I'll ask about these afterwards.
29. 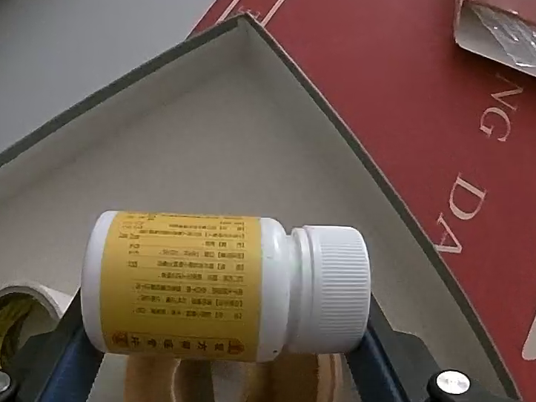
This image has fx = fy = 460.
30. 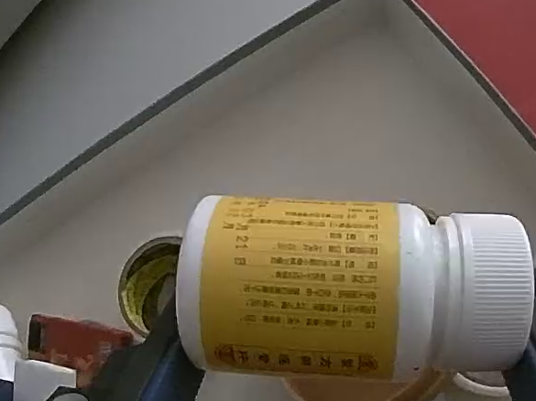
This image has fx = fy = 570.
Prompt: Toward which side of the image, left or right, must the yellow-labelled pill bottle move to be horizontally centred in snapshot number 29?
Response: Right

